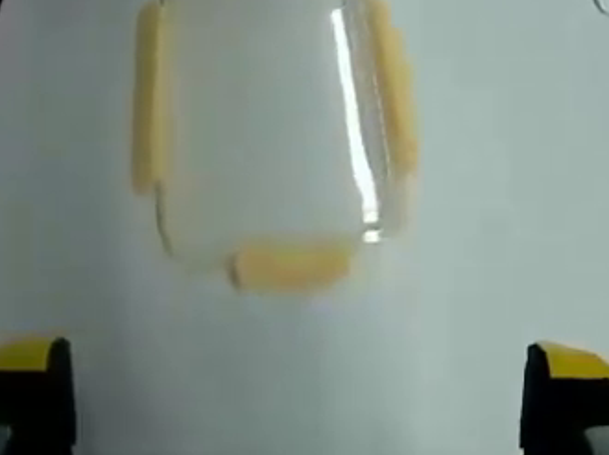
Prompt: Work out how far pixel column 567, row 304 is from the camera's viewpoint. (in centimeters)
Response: 25.2 cm

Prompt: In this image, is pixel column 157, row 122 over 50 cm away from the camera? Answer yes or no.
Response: no

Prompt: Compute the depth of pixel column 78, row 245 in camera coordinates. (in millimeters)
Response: 199 mm

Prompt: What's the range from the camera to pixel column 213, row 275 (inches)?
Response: 8.3 in

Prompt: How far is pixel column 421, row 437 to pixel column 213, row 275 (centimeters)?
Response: 17.6 cm

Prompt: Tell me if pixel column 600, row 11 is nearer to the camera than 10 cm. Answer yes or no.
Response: no

